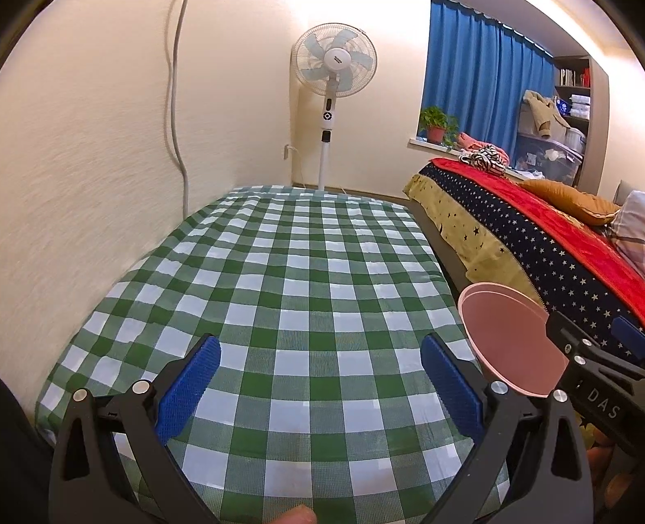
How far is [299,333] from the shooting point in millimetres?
261

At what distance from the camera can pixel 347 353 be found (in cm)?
24.3

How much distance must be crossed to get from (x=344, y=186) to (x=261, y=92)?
3.304 feet

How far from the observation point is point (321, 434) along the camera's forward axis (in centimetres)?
16.6

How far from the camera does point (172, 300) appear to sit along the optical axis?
10.20 inches

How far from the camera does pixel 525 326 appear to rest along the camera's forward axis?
36.0cm

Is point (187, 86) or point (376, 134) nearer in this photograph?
point (187, 86)

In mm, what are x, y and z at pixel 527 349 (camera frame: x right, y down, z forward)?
(398, 169, 346)

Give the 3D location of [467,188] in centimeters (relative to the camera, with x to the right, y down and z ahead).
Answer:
(48.2, -24.5, 71.5)

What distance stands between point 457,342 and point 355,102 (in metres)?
1.536

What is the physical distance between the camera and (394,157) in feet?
5.012

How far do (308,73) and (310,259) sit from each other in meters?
1.154

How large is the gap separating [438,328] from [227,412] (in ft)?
0.805

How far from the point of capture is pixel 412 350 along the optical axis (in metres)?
0.247

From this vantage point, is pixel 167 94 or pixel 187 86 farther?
pixel 187 86

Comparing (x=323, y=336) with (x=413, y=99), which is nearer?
(x=323, y=336)

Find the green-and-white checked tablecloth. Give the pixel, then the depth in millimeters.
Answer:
[281,283], 328 millimeters

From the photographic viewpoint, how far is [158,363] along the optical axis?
188mm
